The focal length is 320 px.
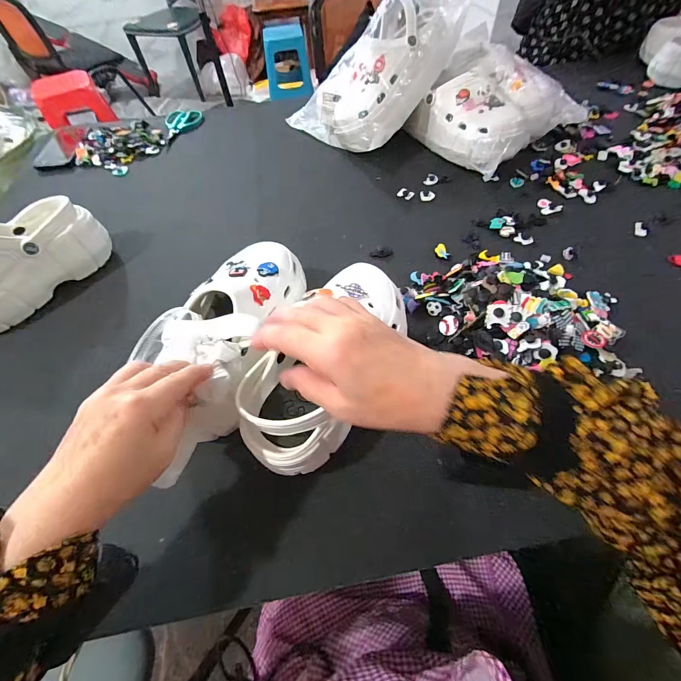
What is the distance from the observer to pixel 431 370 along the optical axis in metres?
0.202

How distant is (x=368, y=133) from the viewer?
1.902ft

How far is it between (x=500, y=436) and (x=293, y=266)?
1.024 ft

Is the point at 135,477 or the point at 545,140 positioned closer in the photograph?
the point at 135,477

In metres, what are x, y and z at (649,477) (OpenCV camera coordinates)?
(0.178, 0.079, 0.186)

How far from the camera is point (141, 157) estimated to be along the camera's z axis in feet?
2.314

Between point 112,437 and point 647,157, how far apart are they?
0.922m

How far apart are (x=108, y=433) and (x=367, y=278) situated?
27.7cm

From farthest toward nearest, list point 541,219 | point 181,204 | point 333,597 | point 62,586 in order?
point 181,204
point 541,219
point 333,597
point 62,586

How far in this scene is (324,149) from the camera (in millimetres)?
686

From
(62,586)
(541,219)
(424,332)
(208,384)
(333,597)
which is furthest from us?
(541,219)

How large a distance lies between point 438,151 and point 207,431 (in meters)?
0.645

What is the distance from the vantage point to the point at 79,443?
204 mm

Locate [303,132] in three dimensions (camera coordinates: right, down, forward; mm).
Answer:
(-83, -467, 729)

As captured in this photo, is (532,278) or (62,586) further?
(532,278)

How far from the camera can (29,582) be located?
7.11 inches

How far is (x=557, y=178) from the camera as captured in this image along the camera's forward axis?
58.9 cm

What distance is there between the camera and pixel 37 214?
18.81 inches

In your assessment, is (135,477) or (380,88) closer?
(135,477)

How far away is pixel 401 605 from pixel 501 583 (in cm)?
15.3

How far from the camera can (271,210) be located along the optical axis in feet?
1.979

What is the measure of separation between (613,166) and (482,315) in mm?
483

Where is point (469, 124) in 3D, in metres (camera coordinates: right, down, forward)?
(0.230, -0.385, 0.577)
